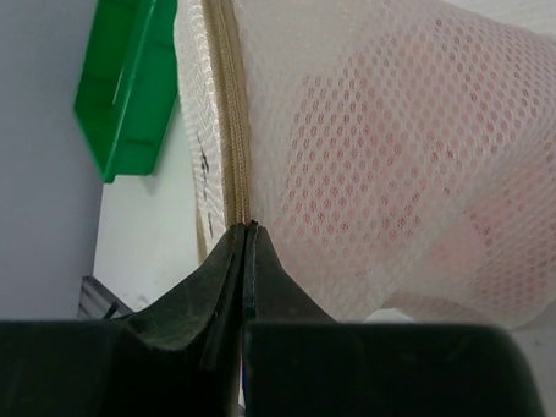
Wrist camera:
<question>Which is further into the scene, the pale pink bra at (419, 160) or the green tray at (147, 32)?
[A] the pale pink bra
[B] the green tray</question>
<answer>B</answer>
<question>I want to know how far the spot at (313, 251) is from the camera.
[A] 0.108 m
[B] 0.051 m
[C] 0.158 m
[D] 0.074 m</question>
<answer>C</answer>
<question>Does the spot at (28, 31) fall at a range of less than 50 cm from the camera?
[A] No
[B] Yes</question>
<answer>A</answer>
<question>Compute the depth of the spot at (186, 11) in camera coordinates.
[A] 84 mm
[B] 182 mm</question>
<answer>B</answer>
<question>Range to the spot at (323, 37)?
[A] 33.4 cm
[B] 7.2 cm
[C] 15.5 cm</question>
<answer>C</answer>
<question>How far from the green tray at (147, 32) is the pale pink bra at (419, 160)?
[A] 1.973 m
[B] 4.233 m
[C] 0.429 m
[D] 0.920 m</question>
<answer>C</answer>
